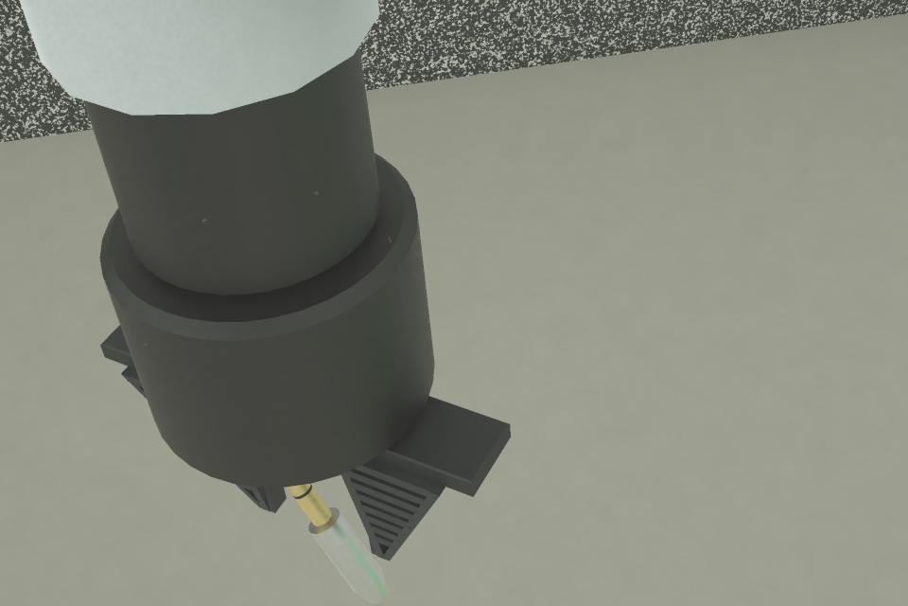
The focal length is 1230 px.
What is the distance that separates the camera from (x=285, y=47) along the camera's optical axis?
8.77 inches

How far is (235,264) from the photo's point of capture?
10.17 inches

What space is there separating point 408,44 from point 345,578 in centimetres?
218.5

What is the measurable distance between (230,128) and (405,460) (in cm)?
10.6

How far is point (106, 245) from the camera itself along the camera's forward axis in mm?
285

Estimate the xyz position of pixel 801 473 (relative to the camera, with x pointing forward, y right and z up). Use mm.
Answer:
(1719, 486, -239)

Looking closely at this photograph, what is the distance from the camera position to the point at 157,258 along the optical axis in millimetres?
265

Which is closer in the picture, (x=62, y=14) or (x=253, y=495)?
(x=62, y=14)

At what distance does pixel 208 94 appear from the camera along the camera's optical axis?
223mm

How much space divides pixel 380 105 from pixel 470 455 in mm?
2218

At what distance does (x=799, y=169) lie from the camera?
2279mm

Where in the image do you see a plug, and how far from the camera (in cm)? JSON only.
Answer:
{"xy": [341, 544], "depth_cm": 36.8}

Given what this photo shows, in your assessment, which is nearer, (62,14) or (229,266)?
(62,14)

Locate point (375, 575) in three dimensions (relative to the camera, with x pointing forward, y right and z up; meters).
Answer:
(0.376, -0.024, -0.083)

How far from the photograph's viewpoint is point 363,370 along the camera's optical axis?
281mm

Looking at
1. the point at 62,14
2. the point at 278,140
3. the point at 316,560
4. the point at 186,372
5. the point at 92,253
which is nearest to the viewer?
the point at 62,14

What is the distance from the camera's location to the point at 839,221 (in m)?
2.158

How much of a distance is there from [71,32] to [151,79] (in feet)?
0.054
